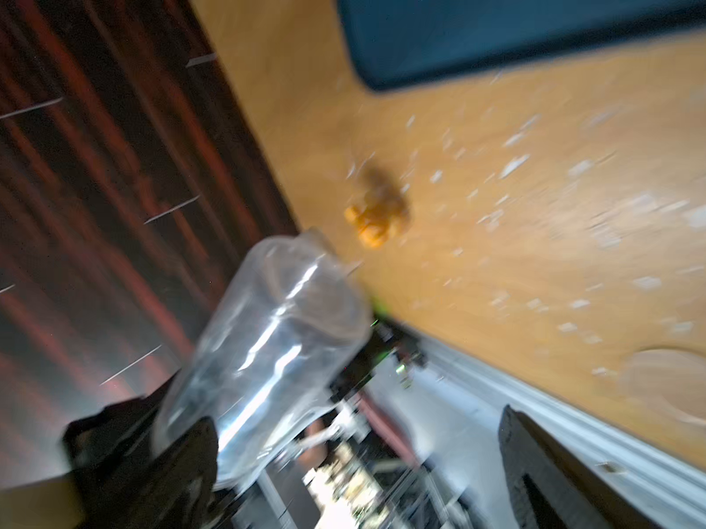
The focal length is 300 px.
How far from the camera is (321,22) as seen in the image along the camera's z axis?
0.981 ft

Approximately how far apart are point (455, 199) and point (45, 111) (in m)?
0.71

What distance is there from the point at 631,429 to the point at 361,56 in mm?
387

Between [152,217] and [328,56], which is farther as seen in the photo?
[152,217]

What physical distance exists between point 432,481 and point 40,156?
3.705 feet

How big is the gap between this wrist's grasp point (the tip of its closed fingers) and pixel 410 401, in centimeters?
62.6

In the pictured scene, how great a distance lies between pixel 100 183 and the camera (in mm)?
572

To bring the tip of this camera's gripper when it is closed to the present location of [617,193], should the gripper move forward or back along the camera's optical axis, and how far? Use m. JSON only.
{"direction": "forward", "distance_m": 0.080}

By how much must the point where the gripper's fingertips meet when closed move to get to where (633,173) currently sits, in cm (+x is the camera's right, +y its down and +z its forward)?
(15.6, -9.8, 6.8)

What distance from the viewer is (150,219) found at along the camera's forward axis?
621 mm

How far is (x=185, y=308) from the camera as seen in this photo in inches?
26.69

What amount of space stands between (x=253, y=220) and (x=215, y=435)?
675 millimetres

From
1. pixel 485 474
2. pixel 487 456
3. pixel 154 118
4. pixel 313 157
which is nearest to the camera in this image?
pixel 313 157

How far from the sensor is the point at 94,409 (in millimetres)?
618

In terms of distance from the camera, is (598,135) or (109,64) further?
(109,64)

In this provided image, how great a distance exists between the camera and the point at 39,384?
1.870 ft

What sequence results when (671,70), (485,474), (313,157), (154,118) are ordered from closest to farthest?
(671,70) < (313,157) < (485,474) < (154,118)

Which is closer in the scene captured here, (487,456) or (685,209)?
(685,209)

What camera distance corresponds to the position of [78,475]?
16.4 cm

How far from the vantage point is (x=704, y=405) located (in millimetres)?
195

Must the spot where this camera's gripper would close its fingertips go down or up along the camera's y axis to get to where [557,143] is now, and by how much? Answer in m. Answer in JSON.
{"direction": "up", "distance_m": 0.122}

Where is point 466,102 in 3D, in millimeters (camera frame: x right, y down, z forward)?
(85, -113, 220)

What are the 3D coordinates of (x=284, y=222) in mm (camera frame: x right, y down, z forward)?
(-175, -102, 766)

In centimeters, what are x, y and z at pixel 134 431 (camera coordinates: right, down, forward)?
(-12.2, 8.7, 16.7)

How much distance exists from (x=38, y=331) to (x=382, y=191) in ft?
2.24

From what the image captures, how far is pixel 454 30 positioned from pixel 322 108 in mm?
208

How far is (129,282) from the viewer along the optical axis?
2.026ft
